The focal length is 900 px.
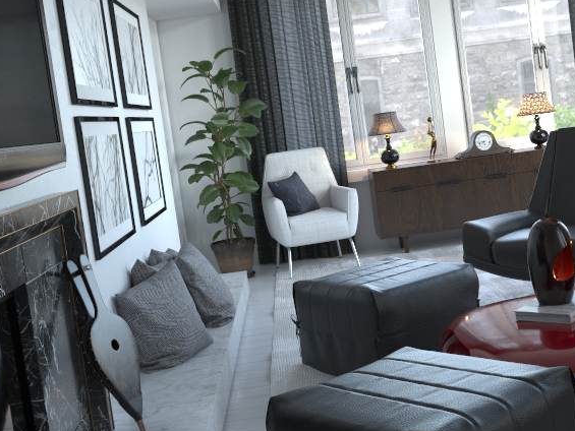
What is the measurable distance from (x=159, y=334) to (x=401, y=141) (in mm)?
3639

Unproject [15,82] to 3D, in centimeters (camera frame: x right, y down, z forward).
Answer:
(-64, -32, 216)

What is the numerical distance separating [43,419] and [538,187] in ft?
9.97

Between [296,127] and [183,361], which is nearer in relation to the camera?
[183,361]

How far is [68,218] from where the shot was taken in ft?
9.03

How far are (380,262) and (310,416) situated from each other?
1.91 meters

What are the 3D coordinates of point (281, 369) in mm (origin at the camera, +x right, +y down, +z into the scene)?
(-24, 640, 3774)

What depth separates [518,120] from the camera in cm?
674

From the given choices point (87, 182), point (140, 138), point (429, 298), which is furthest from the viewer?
point (140, 138)

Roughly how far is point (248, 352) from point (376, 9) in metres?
3.36

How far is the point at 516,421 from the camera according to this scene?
6.53ft

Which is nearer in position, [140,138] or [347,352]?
[347,352]

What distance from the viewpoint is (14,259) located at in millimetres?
2258

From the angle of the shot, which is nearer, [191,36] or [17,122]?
[17,122]

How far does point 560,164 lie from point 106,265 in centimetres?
241

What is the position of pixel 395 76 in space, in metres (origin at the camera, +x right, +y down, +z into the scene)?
(0.81, -1.04, 6.71)

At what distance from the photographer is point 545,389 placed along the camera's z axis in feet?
6.83

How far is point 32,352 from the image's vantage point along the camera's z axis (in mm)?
2343

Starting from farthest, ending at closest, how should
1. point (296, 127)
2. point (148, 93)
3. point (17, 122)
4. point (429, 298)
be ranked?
point (296, 127) > point (148, 93) > point (429, 298) > point (17, 122)

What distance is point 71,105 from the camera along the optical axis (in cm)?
322

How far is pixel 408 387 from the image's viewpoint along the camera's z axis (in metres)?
2.17

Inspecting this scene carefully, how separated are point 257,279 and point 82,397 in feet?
11.4

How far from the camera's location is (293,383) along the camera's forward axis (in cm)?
362
